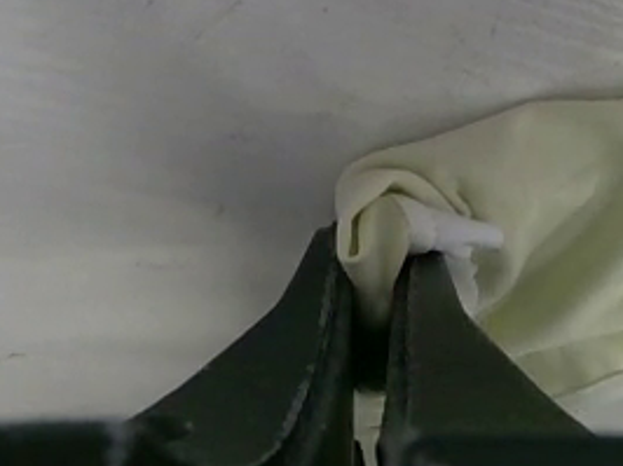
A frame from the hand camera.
Which one is closer to the lens, the surface at [483, 354] or the surface at [551, 251], in this image?
surface at [483, 354]
From the camera, how far is the surface at [12, 284] (millimetres)?
164
quick q: the surface at [364, 284] farther from cam than the surface at [176, 254]?
No
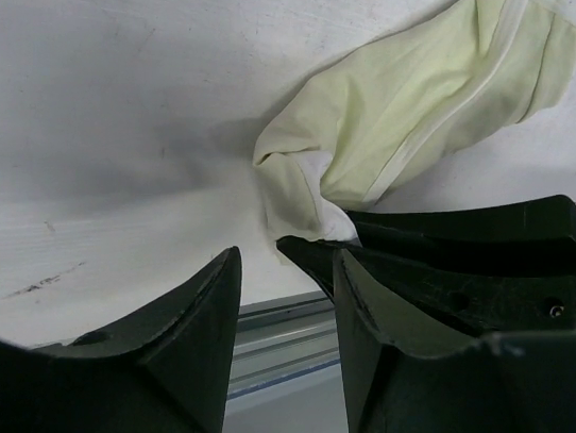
Which one is closer to the lens, the surface at [536, 11] or the surface at [175, 389], in this image?
surface at [175, 389]
From the camera, how far is the surface at [208, 146] (millimetres)?
163
quick q: the surface at [326, 268] farther from cam than the surface at [75, 195]?
Yes
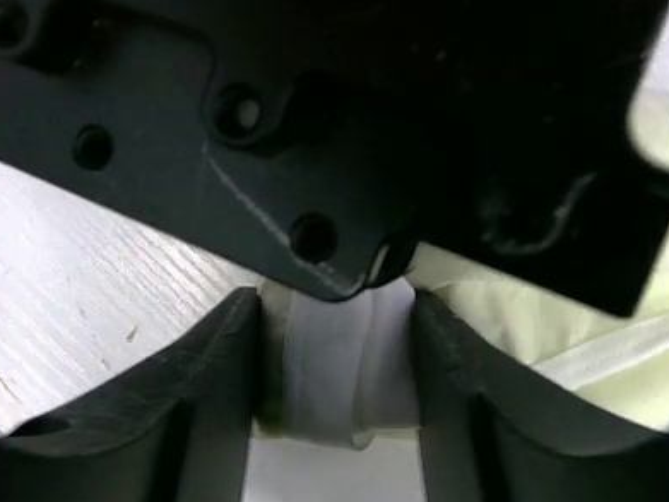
Which one is closer to the lens, the surface at [59, 218] or the surface at [148, 21], in this image?
surface at [148, 21]
From the camera, how far is the surface at [175, 501] (millimetres)?
77
